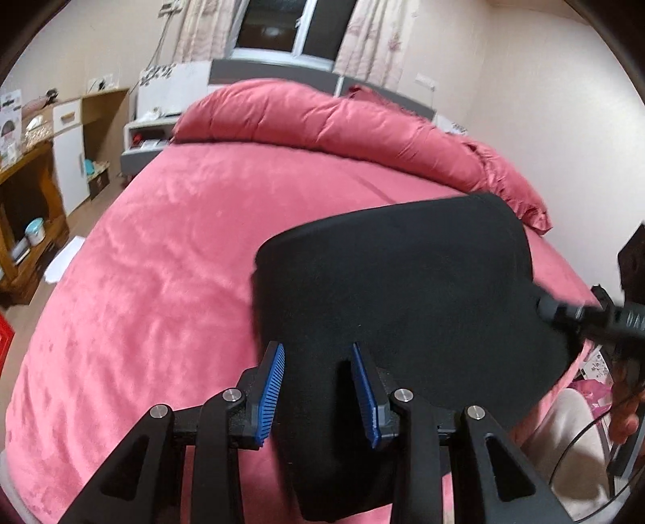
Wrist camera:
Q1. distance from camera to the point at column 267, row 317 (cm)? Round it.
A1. 17 cm.

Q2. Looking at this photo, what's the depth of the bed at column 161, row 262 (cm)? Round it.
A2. 23 cm.

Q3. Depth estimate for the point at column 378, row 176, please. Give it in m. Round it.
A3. 0.60 m.

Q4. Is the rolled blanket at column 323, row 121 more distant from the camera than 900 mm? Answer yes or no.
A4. No.

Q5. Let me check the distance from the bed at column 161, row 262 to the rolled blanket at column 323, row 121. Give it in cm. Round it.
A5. 58 cm.

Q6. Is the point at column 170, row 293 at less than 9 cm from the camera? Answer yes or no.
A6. No.

